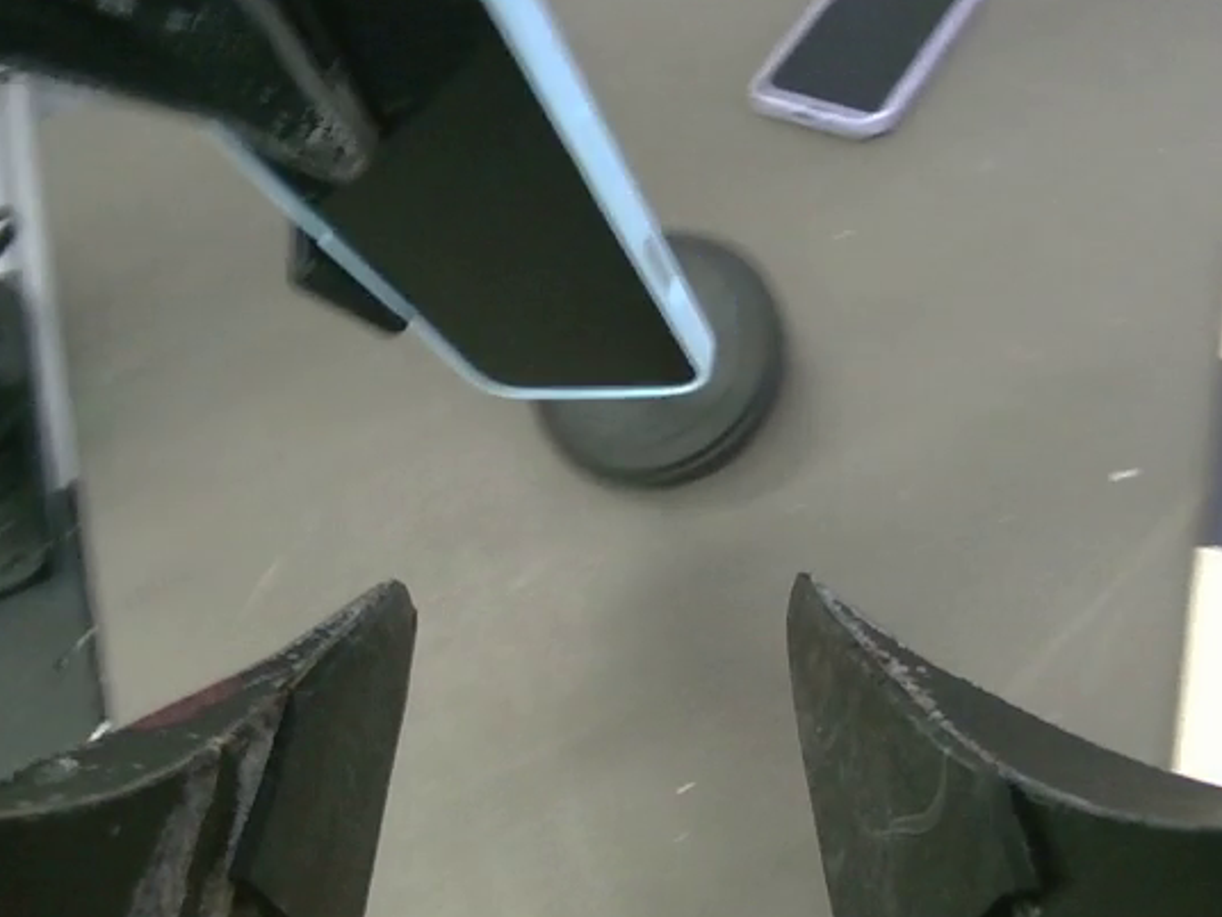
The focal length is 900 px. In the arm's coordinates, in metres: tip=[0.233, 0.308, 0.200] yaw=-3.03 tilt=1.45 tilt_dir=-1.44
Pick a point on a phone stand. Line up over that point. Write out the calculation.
Phone stand: pixel (662, 441)
Going straight down, the gripper lands at: (660, 835)
Error right in the image ≈ 0.004 m
Error up in the image ≈ 0.150 m
Image right, in the arm's axes = (cos(yaw), sin(yaw)) = (cos(-3.03), sin(-3.03)) = (-0.994, -0.111)
Image up, in the arm's axes = (-sin(yaw), cos(yaw)) = (0.111, -0.994)
Move = error right × image right + error up × image up = 0.004 × (-0.994, -0.111) + 0.150 × (0.111, -0.994) = (0.013, -0.150) m
New position = tip + move = (0.233, 0.308) + (0.013, -0.150) = (0.246, 0.158) m
Length of the move = √(0.013² + (-0.150)²) = 0.151 m
Already lined up (within 0.02 m)? 0.151 ≥ 0.02, so no
